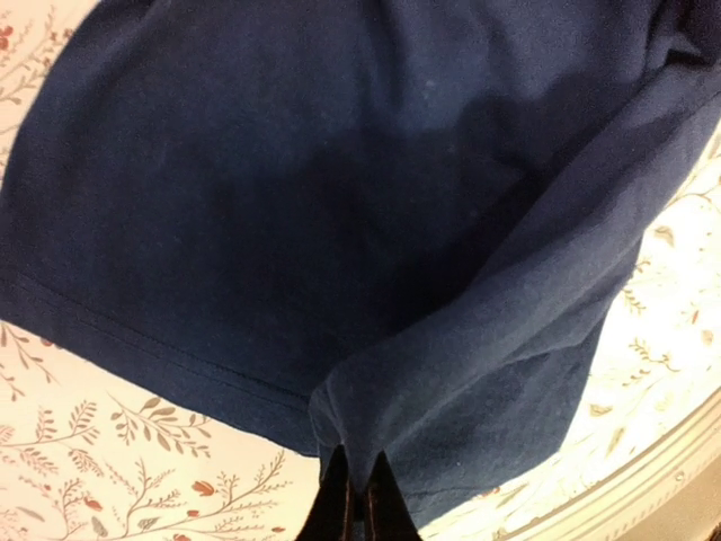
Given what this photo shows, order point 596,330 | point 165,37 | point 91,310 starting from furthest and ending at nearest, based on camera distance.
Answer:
point 596,330 > point 91,310 > point 165,37

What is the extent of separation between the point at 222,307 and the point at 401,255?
6.7 centimetres

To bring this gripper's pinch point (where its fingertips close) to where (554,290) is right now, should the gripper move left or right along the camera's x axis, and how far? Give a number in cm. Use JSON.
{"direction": "right", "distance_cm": 6.4}

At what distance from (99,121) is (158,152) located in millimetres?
27

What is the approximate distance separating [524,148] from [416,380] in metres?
0.09

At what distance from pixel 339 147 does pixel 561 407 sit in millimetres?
155

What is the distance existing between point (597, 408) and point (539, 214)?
0.14 meters

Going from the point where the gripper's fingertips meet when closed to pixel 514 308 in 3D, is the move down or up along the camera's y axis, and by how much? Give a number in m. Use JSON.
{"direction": "up", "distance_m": 0.039}

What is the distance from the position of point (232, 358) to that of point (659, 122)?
194 millimetres

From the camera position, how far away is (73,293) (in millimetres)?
123

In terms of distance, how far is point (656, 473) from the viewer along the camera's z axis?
0.23m

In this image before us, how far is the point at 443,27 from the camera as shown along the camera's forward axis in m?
0.11

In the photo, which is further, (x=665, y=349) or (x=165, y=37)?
(x=665, y=349)

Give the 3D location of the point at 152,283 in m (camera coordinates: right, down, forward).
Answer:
(-0.074, 0.007, 0.127)

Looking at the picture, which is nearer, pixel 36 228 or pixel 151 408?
pixel 36 228

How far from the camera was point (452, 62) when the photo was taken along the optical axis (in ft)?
0.38

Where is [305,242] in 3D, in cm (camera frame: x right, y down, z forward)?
(-1.7, -0.8, 12.9)

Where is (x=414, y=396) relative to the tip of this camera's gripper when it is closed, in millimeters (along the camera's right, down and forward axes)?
(16, -13, 14)

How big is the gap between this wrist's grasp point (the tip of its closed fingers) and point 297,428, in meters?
0.07

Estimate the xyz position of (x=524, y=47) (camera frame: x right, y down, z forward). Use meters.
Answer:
(0.062, -0.080, 0.117)

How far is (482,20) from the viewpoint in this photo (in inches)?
4.44

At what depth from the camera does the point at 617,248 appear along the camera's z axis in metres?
0.11

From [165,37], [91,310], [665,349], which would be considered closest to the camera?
[165,37]

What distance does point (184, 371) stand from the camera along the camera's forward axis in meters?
0.14

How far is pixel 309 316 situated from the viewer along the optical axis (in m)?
0.14

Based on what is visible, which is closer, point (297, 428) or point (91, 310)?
point (91, 310)

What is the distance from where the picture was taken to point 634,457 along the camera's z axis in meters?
0.21
